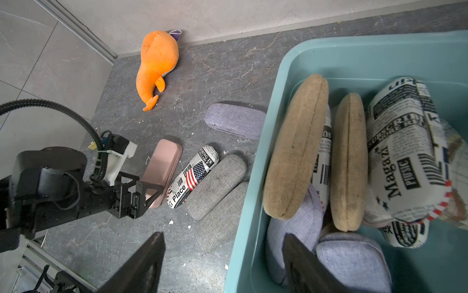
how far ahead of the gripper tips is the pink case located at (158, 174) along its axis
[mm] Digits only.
284
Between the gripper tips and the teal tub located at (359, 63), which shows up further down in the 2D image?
The gripper tips
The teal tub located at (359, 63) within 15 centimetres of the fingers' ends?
No
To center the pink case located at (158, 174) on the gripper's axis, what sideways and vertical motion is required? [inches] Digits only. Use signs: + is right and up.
[-6.9, -6.3]
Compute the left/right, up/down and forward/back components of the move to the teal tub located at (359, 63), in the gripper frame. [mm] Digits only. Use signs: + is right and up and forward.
[166, 83, 165]
